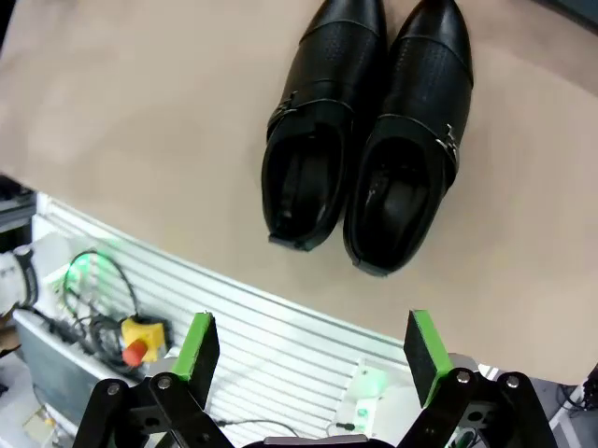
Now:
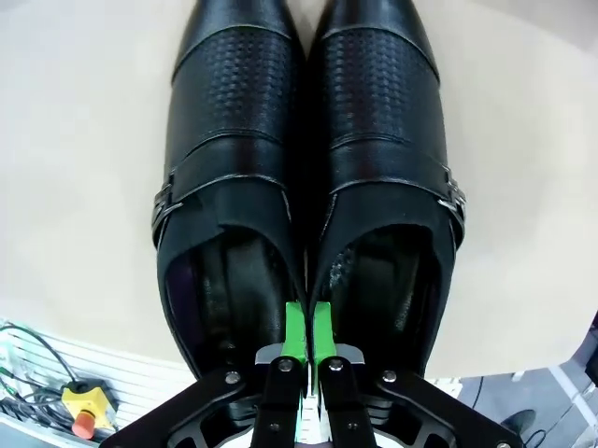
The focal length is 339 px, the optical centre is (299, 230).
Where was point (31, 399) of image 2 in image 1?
[87, 321]
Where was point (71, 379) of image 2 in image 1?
[134, 313]
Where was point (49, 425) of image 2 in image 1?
[93, 354]
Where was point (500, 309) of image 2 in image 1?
[521, 306]
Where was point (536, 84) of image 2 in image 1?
[567, 130]
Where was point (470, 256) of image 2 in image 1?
[502, 251]
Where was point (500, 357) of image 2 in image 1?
[516, 354]
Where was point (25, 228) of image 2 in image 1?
[169, 158]
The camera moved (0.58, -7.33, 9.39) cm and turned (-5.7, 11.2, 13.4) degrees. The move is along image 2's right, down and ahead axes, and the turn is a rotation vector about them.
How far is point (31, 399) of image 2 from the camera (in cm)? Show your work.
In image 1: (87, 321)
Lens distortion: too large to triangulate
Estimated depth: about 46.6 cm
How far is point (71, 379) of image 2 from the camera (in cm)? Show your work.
In image 1: (134, 313)
Lens distortion: too large to triangulate
Estimated depth: about 48.0 cm
